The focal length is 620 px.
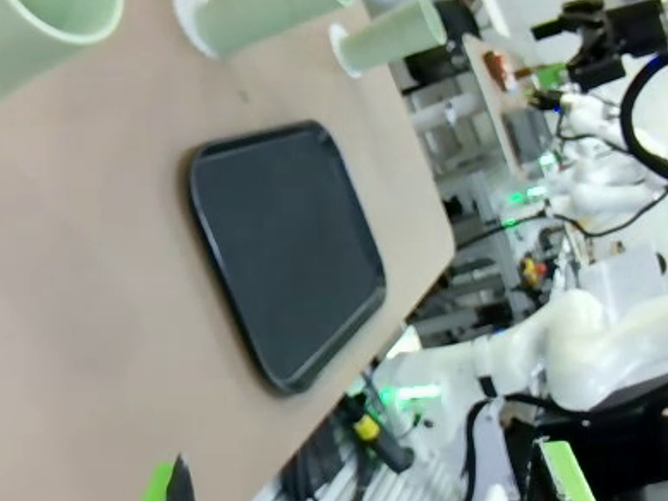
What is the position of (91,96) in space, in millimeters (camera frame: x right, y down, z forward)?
(-200, -128, 482)

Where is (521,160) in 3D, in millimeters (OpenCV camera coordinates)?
(709, -340, 2284)

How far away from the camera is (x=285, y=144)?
2.444 ft

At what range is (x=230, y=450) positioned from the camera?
1.686 feet

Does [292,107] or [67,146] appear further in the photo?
[292,107]

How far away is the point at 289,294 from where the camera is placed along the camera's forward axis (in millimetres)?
660

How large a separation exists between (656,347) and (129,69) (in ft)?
2.758

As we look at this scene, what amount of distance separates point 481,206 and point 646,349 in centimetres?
168.3

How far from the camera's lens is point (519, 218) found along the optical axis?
8.011 feet

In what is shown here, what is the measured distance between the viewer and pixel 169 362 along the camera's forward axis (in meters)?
0.481

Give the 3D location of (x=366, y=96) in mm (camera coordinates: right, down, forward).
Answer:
(56, -261, 1042)

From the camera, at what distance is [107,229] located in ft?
1.521

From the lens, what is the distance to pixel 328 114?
882 mm

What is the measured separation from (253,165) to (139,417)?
0.319 m

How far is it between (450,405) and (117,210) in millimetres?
793

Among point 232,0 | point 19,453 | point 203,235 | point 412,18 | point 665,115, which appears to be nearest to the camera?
point 19,453

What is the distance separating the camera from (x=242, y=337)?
57.5 centimetres

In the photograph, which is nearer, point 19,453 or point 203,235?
point 19,453

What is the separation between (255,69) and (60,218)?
15.01 inches

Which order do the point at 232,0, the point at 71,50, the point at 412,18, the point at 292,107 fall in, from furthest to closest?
1. the point at 412,18
2. the point at 292,107
3. the point at 232,0
4. the point at 71,50

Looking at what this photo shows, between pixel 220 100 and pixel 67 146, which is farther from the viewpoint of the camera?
pixel 220 100

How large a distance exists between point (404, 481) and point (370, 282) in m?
0.451

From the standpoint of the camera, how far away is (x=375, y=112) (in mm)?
1054
